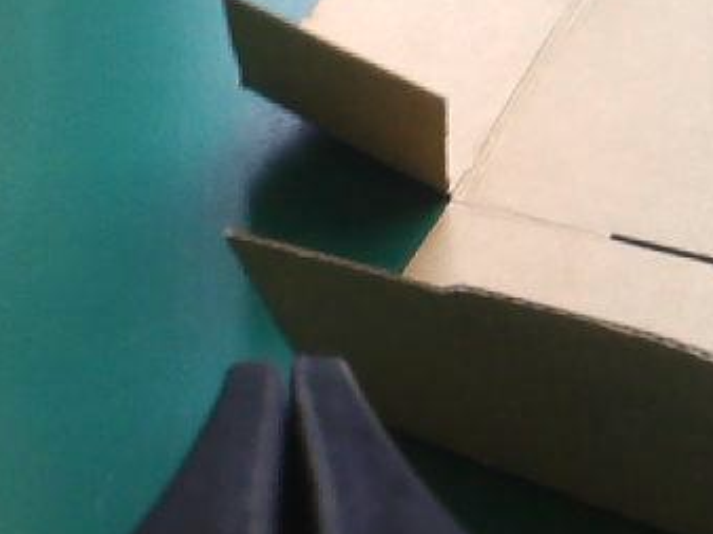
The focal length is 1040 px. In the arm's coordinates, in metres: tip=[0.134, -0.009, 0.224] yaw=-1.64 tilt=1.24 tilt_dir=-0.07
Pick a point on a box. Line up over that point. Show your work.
Box: at (695, 372)
Spot straight below the gripper: below the image
Error right in the image ~ 0.088 m
Error up in the image ~ 0.072 m
Image right, in the arm's axes = (cos(yaw), sin(yaw)) = (cos(-1.64), sin(-1.64)) = (-0.069, -0.998)
Image up, in the arm's axes = (-sin(yaw), cos(yaw)) = (0.998, -0.069)
Move = error right * image right + error up * image up = 0.088 * (-0.069, -0.998) + 0.072 * (0.998, -0.069) = (0.066, -0.093) m
New position = tip + move = (0.134, -0.009) + (0.066, -0.093) = (0.200, -0.102) m
Distance to move = sqrt(0.066**2 + (-0.093)**2) = 0.114 m
Lined up before the move (within 0.02 m)? 0.114 >= 0.02, so no
